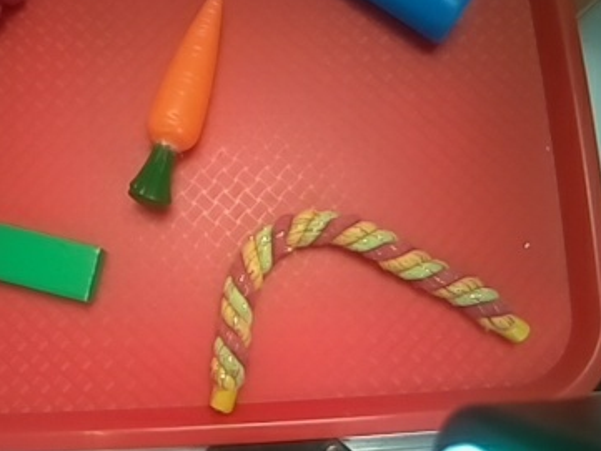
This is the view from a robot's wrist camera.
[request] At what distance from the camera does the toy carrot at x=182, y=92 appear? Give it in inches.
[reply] 11.7 in.
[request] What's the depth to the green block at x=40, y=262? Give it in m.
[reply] 0.274 m.
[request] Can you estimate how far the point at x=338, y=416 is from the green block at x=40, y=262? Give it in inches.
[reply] 6.8 in.
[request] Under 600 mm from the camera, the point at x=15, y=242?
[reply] Yes.
